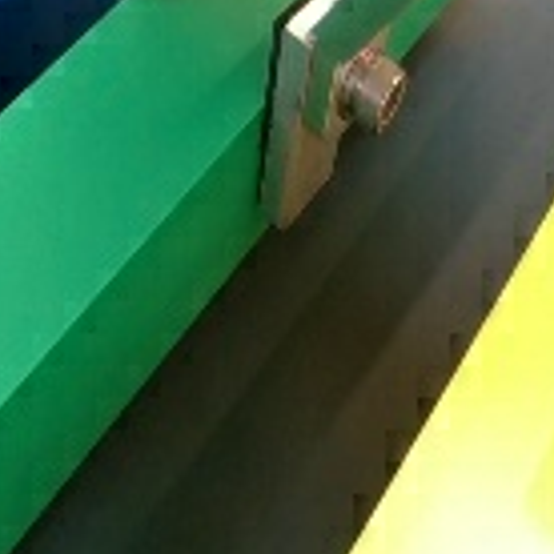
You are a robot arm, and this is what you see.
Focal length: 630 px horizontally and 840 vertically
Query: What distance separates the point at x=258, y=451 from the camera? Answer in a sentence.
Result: The distance between the lens and the point at x=258, y=451 is 14.4 cm.
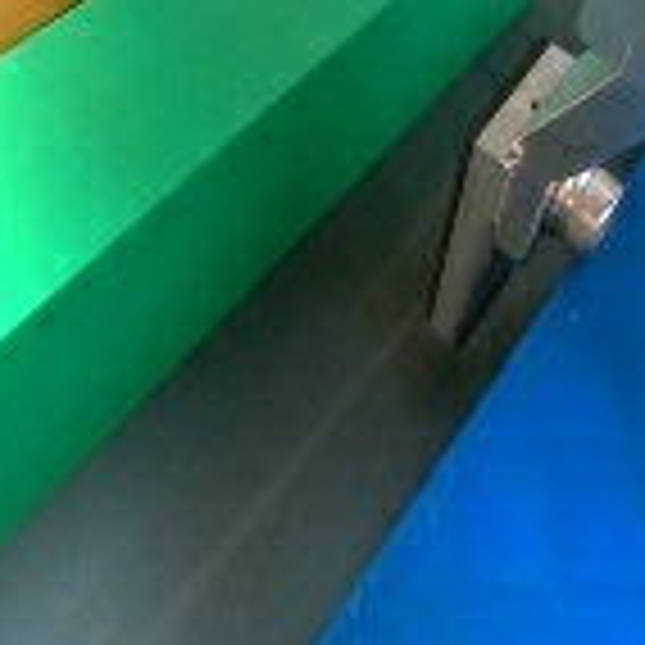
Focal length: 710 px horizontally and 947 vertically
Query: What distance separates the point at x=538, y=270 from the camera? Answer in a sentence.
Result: The distance between the lens and the point at x=538, y=270 is 15.7 cm.
